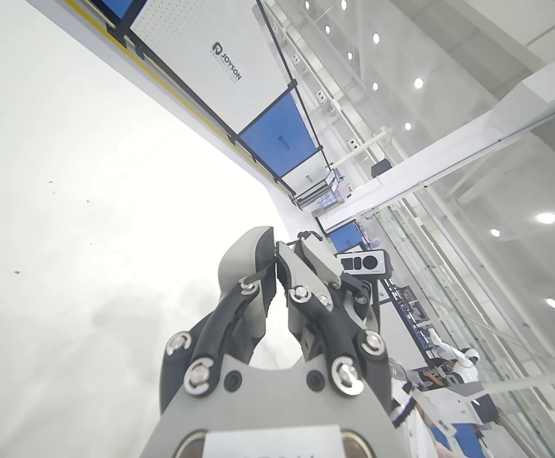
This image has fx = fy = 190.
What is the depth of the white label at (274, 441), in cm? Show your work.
Physical size ≈ 3.4 cm
Edge pixels: (205, 441), (341, 441)
Size in pixels = 341 − 205 = 136 px
Depth = focal length × physical size / size in pixels = 190 × 3.4 / 136 = 4.8 cm
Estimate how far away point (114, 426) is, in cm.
14.0
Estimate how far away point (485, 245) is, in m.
3.481
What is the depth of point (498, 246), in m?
3.285
